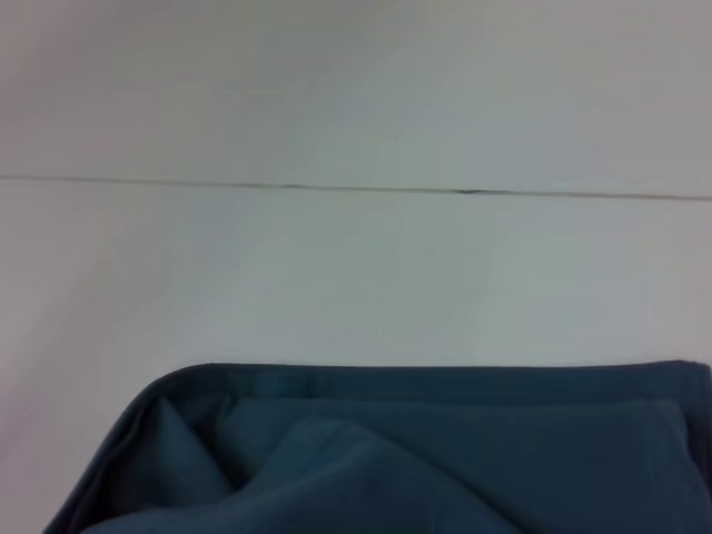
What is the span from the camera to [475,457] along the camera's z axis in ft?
0.83

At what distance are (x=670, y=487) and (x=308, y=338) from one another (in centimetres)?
16.2

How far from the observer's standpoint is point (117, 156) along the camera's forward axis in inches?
19.09

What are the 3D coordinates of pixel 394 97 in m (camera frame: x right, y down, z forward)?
(0.020, -0.111, 0.433)

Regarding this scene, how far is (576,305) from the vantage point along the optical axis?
0.29 meters

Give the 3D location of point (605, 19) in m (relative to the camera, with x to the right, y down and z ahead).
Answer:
(0.150, -0.155, 0.421)

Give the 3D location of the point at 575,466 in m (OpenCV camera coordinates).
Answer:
(0.075, 0.070, 0.240)

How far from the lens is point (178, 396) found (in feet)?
0.94

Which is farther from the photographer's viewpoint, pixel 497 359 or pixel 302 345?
pixel 302 345

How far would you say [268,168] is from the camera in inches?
16.57

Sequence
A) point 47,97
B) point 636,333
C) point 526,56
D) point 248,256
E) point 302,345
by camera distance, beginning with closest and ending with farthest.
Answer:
1. point 636,333
2. point 302,345
3. point 248,256
4. point 526,56
5. point 47,97

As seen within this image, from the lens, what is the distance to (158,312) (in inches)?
14.20

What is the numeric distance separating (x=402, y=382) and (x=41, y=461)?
172mm

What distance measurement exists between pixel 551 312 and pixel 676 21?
0.730ft

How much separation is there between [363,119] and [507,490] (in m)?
0.26

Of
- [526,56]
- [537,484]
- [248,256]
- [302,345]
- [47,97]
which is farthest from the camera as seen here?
[47,97]

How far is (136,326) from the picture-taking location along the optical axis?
0.36 meters

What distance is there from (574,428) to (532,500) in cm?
3.1

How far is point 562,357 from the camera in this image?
10.73 inches

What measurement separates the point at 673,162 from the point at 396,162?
14.4 centimetres

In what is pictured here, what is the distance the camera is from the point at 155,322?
356mm

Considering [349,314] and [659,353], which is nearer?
[659,353]

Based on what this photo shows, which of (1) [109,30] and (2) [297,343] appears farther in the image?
(1) [109,30]
